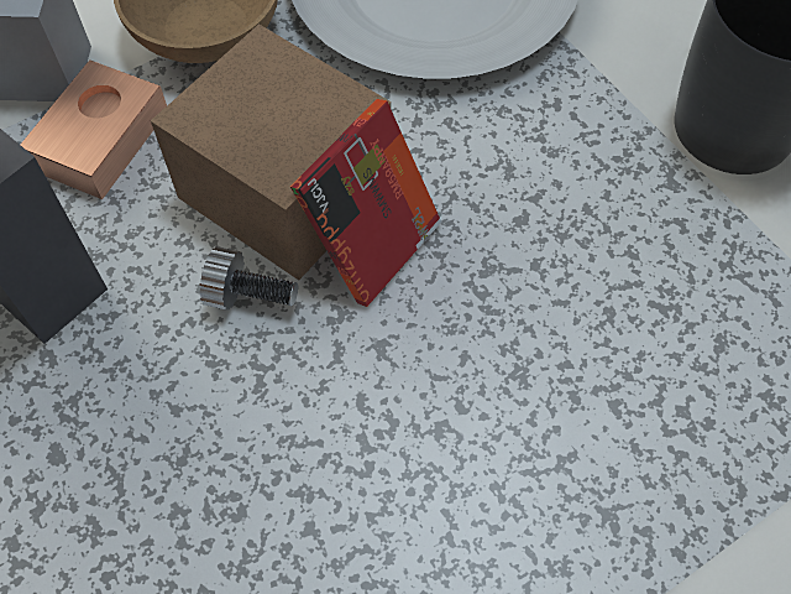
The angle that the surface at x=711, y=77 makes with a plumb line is 1°.
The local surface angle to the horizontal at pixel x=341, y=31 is 11°.
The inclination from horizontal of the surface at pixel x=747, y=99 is 88°.
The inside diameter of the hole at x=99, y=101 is 2.2 centimeters.
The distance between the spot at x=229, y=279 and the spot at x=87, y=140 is 11.5 centimeters.
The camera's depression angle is 61°.
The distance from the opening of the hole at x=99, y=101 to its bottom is 0.6 centimeters.
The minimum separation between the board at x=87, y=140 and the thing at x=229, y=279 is 7.9 centimeters.
